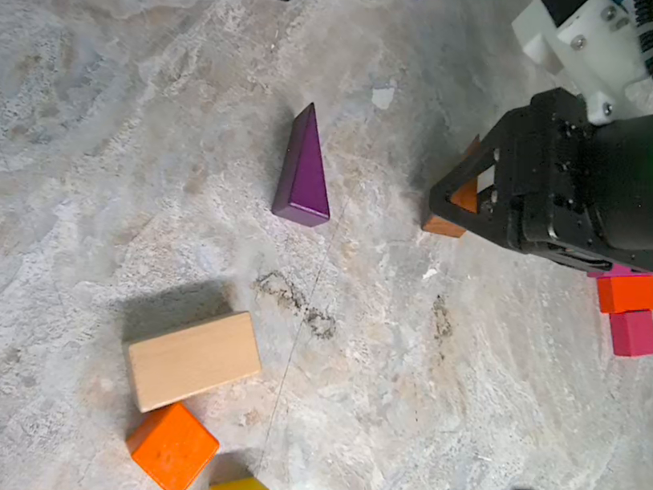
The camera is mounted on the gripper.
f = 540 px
Q: Depth reading at the beige block? I need it in cm.
A: ~25.2 cm
Q: What is the real-world size of the beige block at its longest? I need it in cm.
A: ~5.8 cm
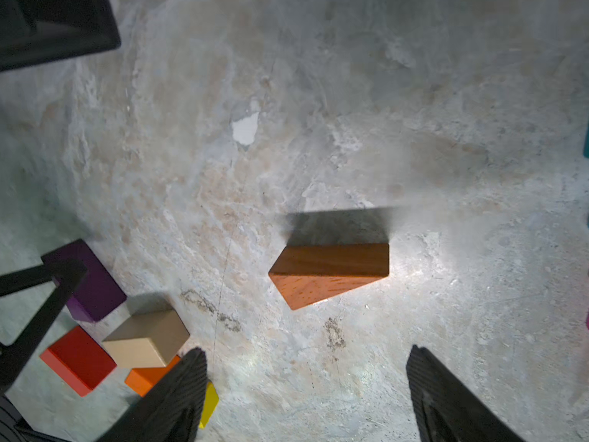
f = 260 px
Q: Depth reading at the small crimson cube at (76, 357)? I need it in cm.
A: ~25.4 cm
Q: What is the real-world size of the small crimson cube at (76, 357) at its longest? I need it in cm.
A: ~5.7 cm
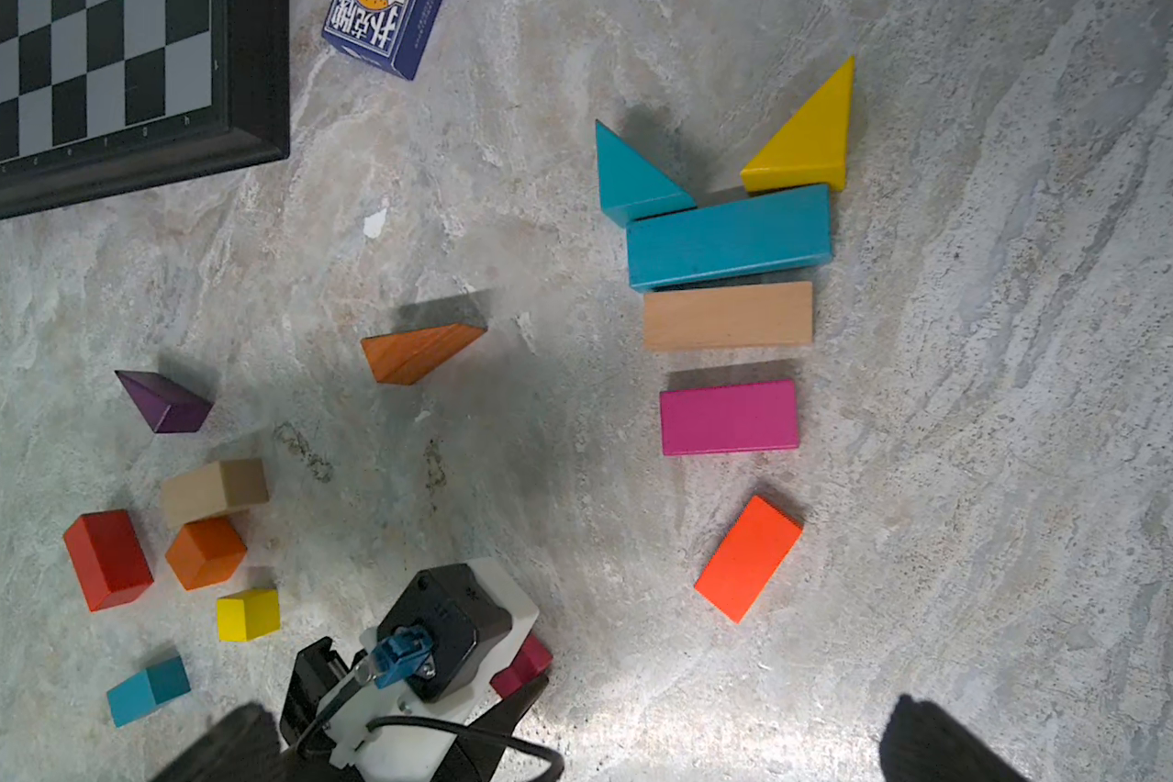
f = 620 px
Q: Depth reading at the orange-red block at (103, 544)? I need it in cm.
A: ~42.3 cm
Q: What is the real-world size of the orange-red block at (103, 544) at its longest? I need it in cm.
A: ~6.2 cm
